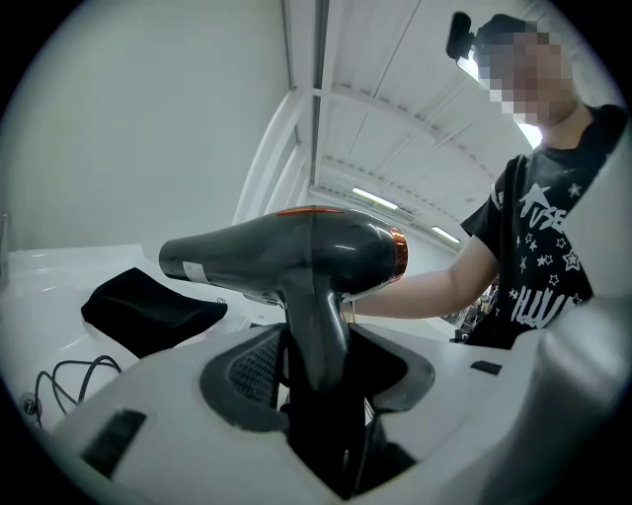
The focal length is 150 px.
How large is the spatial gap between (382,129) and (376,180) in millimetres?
1299

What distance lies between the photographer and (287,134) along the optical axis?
1256 mm

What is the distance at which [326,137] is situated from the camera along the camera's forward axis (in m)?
2.115

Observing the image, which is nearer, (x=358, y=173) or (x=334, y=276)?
(x=334, y=276)

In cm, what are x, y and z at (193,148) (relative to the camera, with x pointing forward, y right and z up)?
(52.4, -60.0, 50.9)

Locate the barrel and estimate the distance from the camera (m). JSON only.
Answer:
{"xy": [287, 257], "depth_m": 0.100}

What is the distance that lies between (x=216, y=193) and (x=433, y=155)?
2813mm

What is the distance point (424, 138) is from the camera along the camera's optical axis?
4.860ft

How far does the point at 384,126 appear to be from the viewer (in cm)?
159.6

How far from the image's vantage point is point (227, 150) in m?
0.782

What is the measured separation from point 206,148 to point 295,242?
0.948 meters

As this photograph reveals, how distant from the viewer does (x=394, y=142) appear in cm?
180.2

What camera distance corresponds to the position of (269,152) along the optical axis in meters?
1.113

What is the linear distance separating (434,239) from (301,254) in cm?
547.1

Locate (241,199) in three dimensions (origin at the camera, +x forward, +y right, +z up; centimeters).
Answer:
(109.7, -59.1, 41.8)

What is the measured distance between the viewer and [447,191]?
228.5cm

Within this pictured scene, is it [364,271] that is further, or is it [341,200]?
[341,200]

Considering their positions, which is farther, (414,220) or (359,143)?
(414,220)
